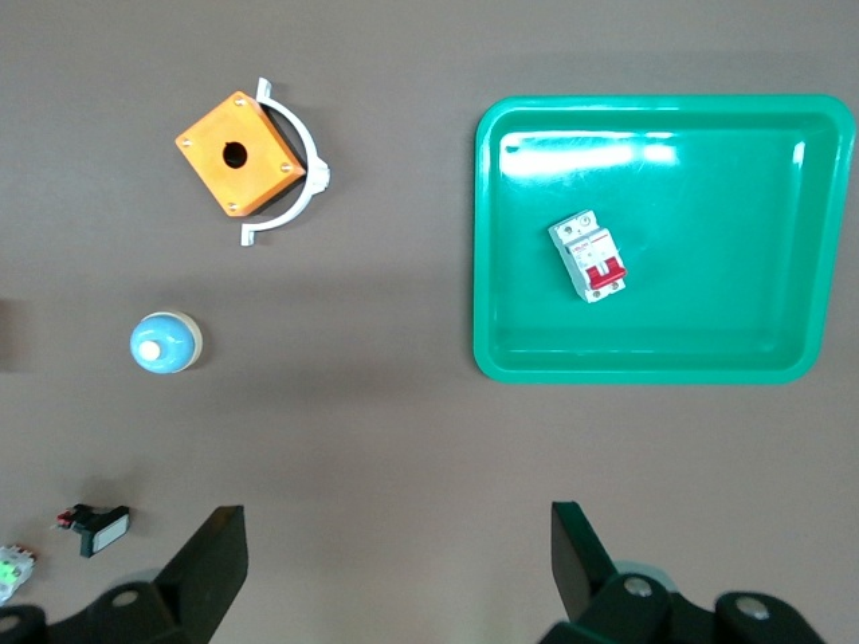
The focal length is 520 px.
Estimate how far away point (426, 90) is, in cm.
47.6
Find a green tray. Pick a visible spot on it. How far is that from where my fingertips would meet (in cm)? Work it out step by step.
Where the fingertips would meet: at (398, 513), depth ~ 16.4 cm
Green tray: at (805, 362), depth ~ 49.5 cm
Ahead = object depth - fingertip depth = 49.5 - 16.4 = 33.1 cm
Right of the fingertips ~ 37.0 cm
Down from the fingertips ~ -2.2 cm
Total distance = sqrt(ahead**2 + right**2 + down**2) = sqrt(33.1**2 + 37.0**2 + (-2.2)**2) = 49.7 cm
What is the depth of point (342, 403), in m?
0.544
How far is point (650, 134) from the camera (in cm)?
48.0
